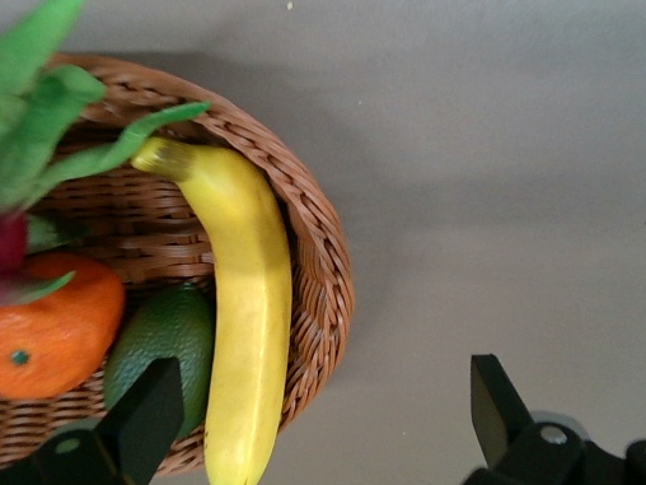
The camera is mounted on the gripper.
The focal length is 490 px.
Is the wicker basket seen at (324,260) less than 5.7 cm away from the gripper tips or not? No
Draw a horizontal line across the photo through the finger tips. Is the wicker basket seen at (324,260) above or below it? Above
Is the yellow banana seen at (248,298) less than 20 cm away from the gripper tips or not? Yes
